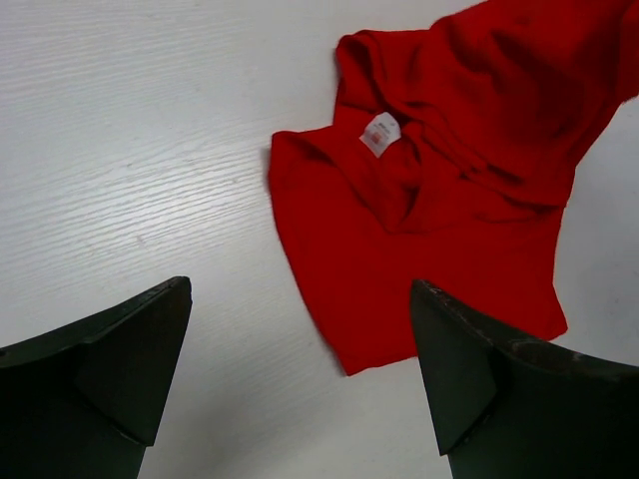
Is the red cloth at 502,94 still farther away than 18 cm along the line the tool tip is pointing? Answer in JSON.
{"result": true}

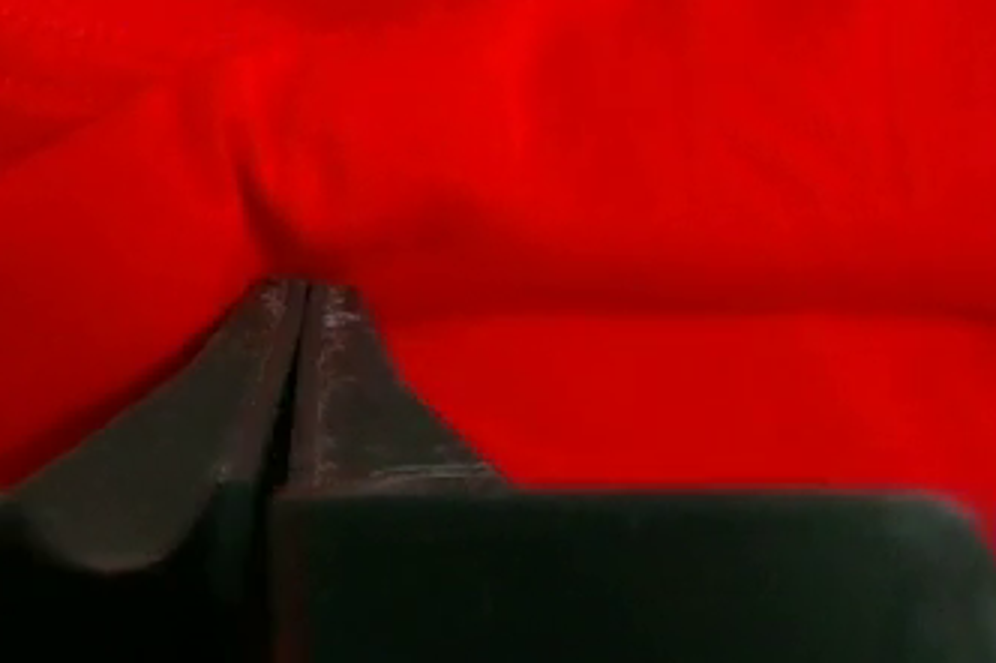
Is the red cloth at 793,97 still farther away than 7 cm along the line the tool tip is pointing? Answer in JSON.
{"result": false}

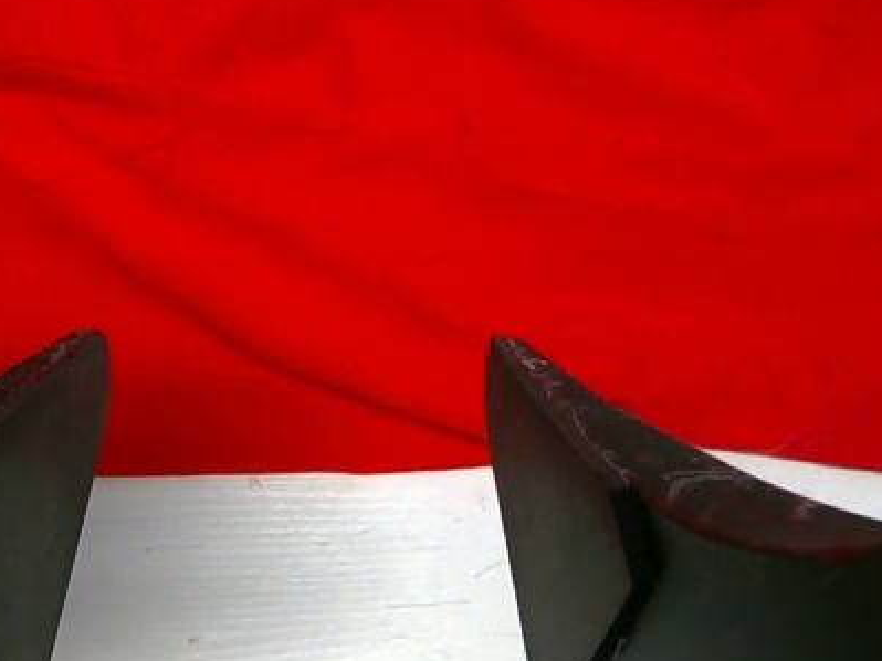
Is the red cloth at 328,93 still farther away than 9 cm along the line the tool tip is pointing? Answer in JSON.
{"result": true}

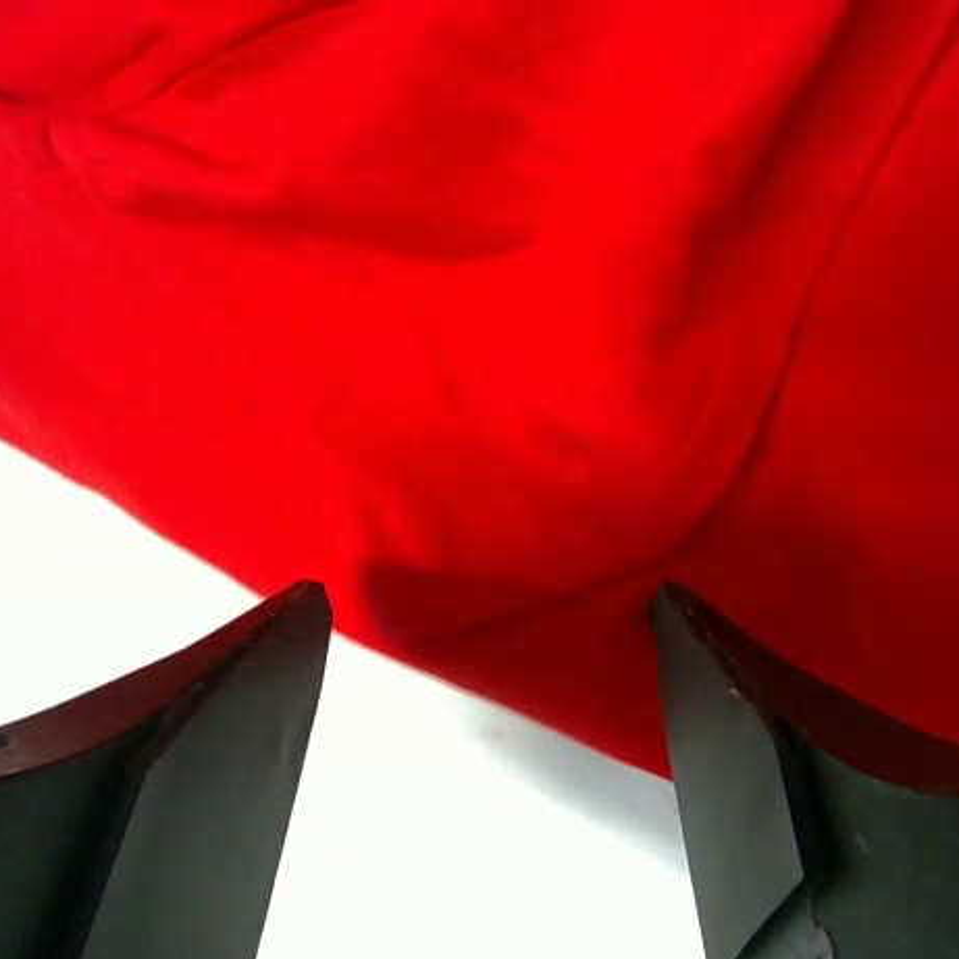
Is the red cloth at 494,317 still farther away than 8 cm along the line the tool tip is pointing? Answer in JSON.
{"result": false}

